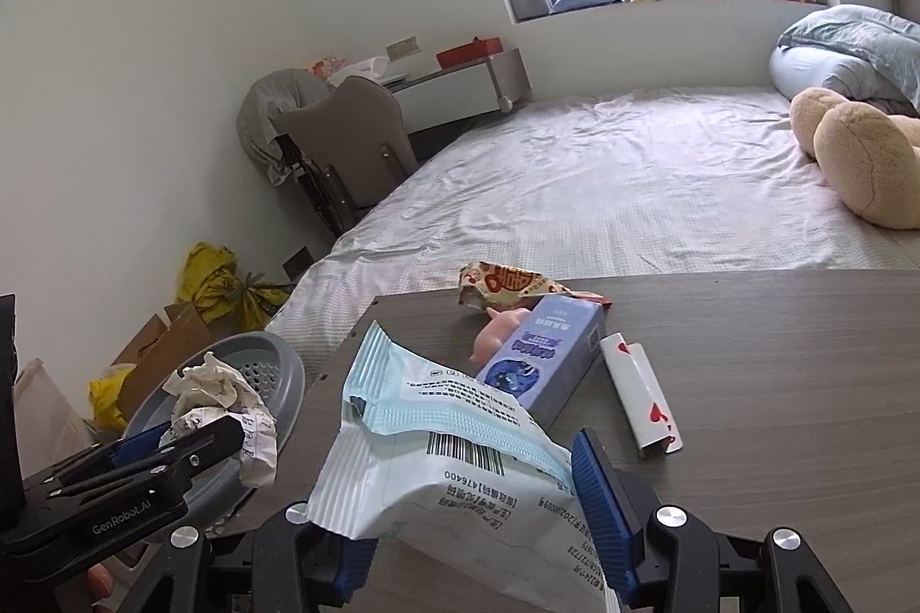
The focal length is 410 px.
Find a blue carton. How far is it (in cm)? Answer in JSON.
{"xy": [554, 345], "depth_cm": 24.1}
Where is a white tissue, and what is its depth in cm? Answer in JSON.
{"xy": [213, 391], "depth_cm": 18.8}
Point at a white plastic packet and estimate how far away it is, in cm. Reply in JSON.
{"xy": [439, 463], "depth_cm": 8.7}
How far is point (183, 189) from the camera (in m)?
1.14
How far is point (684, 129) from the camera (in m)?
0.86
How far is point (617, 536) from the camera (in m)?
0.07
